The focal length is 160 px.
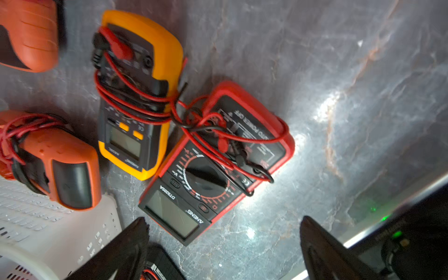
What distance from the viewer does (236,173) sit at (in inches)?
5.96

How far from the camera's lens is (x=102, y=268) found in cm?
6.3

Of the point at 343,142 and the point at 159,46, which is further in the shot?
the point at 343,142

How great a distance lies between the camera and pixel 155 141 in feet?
0.512

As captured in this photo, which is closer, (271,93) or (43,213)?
(271,93)

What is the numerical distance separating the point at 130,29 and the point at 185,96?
70 millimetres

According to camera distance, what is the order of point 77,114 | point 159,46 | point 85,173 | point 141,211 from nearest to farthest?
point 159,46 < point 85,173 < point 77,114 < point 141,211

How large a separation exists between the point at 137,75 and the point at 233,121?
87 millimetres

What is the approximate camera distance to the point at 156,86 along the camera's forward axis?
130 mm

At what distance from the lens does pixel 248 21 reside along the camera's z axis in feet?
0.451

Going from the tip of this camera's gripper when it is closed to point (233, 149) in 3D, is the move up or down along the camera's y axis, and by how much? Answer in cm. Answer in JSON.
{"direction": "up", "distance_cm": 4.1}

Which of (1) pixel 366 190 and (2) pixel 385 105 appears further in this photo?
(1) pixel 366 190

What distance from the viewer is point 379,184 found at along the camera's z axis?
160mm

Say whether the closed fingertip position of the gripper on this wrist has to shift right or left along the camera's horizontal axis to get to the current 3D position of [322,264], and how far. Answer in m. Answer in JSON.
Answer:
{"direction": "right", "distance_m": 0.050}

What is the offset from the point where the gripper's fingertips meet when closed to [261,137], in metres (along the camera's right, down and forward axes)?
(0.034, -0.050, 0.039)

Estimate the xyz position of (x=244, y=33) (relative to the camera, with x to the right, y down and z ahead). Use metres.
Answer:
(0.021, -0.087, 0.140)

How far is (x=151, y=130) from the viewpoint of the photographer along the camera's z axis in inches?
5.79

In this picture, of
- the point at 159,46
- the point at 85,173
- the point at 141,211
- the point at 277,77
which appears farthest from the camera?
the point at 141,211

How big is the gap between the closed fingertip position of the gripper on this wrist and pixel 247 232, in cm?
14.4

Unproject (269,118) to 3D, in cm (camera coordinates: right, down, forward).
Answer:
(4.1, -1.4, 13.2)

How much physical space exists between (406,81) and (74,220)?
1.149ft

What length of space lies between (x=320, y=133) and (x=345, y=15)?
0.302ft

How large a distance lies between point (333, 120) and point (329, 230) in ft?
0.418

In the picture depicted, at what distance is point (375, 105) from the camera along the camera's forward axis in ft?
0.455

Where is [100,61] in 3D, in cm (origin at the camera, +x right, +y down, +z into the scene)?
(-10.0, -5.8, 13.0)

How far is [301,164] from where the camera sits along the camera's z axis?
0.556ft

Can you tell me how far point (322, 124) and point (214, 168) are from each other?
112mm
